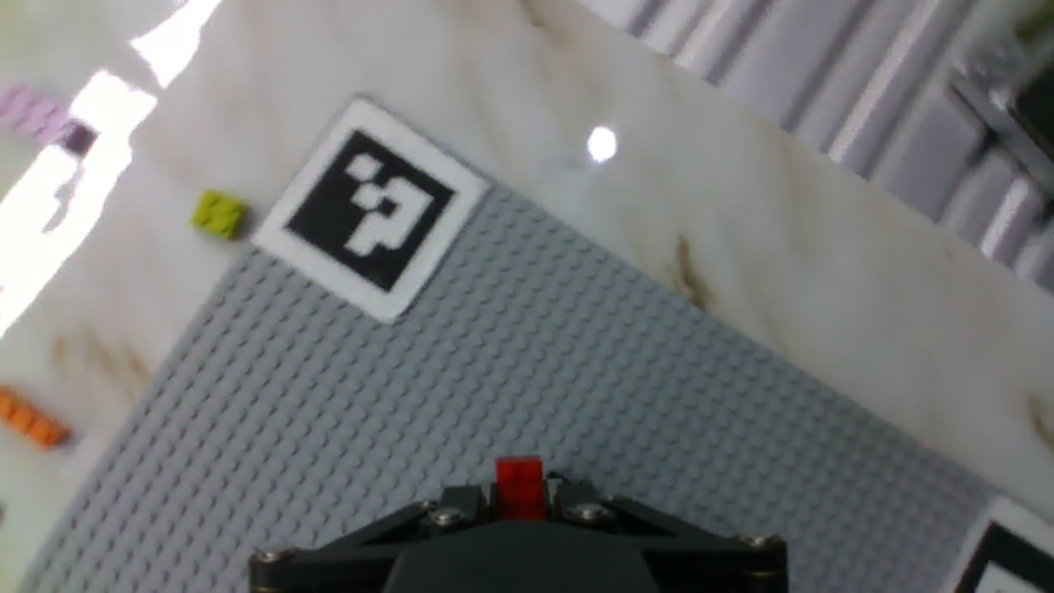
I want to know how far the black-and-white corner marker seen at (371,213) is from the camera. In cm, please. approx. 30.0 centimetres
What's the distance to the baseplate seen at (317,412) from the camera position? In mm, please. approx. 291 millimetres
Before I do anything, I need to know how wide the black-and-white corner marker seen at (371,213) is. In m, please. approx. 0.066 metres
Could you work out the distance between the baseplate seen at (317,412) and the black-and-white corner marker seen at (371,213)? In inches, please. approx. 3.2 inches
